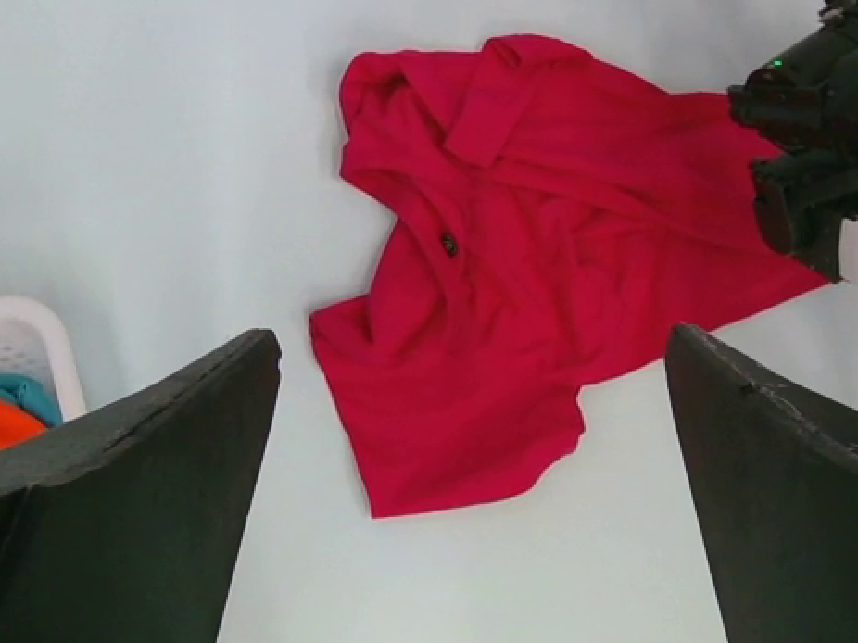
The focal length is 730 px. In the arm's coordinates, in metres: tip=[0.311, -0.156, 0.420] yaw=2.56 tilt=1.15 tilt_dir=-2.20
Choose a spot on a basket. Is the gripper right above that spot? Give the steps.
Basket: at (4, 334)
Spot straight below the gripper: (424, 420)
Gap right in the image: about -0.265 m
Gap up in the image: about 0.050 m
Image right, in the arm's axes = (cos(yaw), sin(yaw)) = (cos(2.56), sin(2.56)) = (-0.836, 0.549)
Image up, in the arm's axes = (-sin(yaw), cos(yaw)) = (-0.549, -0.836)
Move = gap right * image right + gap up * image up = -0.265 * (-0.836, 0.549) + 0.050 * (-0.549, -0.836) = (0.194, -0.187) m
New position = tip + move = (0.311, -0.156) + (0.194, -0.187) = (0.505, -0.343) m
Distance to move = sqrt(0.194^2 + (-0.187)^2) = 0.269 m
Lined up (within 0.02 m)? 0.269 >= 0.02, so no
